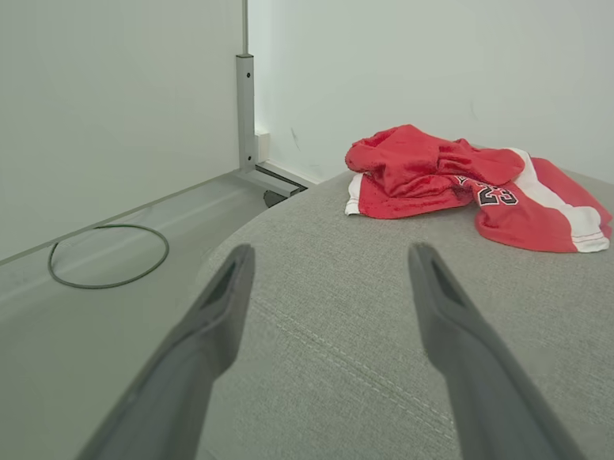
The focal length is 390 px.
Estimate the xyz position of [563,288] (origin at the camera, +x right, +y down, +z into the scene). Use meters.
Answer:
(0.204, 0.047, 0.292)

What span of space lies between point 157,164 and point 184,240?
0.600ft

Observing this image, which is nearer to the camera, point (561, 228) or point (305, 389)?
point (305, 389)

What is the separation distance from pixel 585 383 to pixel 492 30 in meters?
0.671

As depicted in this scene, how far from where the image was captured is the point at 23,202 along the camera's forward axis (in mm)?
705

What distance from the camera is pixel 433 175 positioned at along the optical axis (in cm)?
40.1

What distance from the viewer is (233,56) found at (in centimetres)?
95.1

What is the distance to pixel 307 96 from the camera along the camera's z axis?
0.996m

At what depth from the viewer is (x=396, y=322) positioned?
0.278 m

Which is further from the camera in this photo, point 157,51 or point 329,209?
point 157,51

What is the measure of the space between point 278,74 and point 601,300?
0.934 m

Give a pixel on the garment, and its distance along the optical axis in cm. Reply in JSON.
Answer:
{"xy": [477, 185], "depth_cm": 35.7}

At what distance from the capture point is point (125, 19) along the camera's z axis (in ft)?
2.388

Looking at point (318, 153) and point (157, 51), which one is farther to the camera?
point (318, 153)

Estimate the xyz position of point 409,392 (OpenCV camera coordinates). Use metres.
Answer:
(0.068, 0.108, 0.247)

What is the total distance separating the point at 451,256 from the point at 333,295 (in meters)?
0.110

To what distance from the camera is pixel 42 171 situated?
711 millimetres

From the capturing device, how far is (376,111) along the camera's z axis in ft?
2.918
